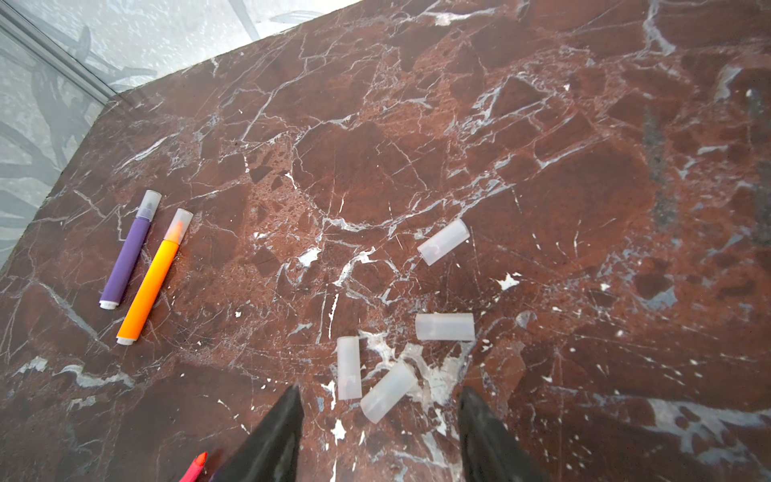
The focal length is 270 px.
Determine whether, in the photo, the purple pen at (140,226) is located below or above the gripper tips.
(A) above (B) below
(A)
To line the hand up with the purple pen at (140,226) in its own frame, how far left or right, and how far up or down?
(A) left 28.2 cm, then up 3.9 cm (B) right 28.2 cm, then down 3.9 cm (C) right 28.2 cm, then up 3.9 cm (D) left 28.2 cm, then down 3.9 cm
(D)
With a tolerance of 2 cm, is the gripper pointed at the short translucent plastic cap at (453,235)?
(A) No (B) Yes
(A)
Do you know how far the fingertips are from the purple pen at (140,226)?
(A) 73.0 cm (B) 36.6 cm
(B)
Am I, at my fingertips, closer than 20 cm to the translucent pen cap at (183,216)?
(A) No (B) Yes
(A)
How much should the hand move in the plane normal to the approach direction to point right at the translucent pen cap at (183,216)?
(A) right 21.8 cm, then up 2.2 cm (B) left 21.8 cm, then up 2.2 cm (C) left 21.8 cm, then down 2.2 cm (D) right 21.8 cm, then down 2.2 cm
(C)
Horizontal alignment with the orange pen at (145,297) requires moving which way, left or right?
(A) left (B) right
(A)
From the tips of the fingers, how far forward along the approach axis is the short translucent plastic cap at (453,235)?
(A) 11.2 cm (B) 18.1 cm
(A)
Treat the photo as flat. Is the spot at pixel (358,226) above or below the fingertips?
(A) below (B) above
(B)
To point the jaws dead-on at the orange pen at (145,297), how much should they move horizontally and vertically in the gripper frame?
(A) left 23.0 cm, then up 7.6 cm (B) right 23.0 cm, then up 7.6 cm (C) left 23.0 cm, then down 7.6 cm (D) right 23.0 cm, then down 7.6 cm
(C)
